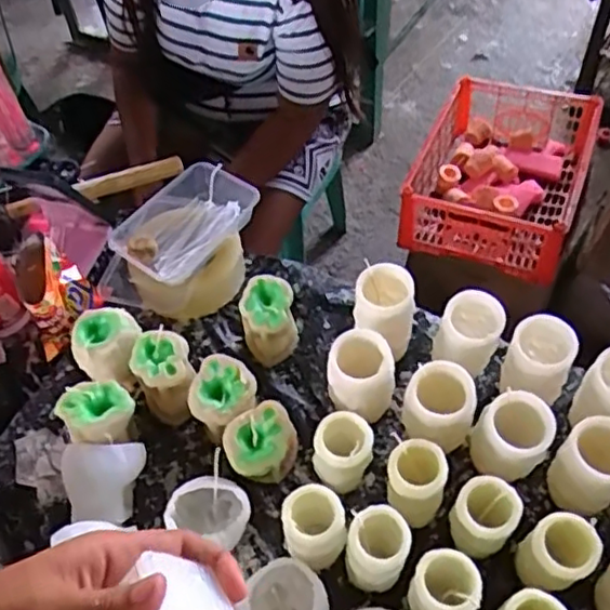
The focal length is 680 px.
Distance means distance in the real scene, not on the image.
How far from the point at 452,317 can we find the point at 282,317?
0.174 meters

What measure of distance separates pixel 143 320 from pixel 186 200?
161 millimetres

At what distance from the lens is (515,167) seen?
4.647ft

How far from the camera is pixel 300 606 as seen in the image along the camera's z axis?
0.605 metres

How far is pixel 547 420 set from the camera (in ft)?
1.958

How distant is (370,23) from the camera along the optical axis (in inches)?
66.69

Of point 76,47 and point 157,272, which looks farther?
point 76,47

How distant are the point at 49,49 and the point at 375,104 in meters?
1.144

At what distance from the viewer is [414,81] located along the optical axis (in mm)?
2171

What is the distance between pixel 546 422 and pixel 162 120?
0.906m

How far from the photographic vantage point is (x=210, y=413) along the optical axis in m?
0.664

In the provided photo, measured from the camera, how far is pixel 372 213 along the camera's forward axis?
182.7 centimetres

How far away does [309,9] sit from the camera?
1.036m

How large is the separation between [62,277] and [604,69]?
1820 millimetres

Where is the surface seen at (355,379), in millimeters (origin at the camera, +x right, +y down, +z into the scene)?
(47, 69, 637)

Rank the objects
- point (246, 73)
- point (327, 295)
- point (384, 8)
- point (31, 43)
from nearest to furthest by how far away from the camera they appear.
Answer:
point (327, 295) < point (246, 73) < point (384, 8) < point (31, 43)

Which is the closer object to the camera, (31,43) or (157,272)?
(157,272)

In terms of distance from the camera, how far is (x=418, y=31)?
2197 mm

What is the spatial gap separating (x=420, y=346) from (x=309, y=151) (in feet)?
1.764

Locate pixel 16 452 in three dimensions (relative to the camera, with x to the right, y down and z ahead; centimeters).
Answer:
(-30.3, 15.5, 71.9)

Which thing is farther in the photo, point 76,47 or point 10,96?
point 76,47

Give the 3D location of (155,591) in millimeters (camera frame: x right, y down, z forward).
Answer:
(-68, 129, 311)

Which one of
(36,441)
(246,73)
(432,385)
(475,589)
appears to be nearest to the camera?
(475,589)
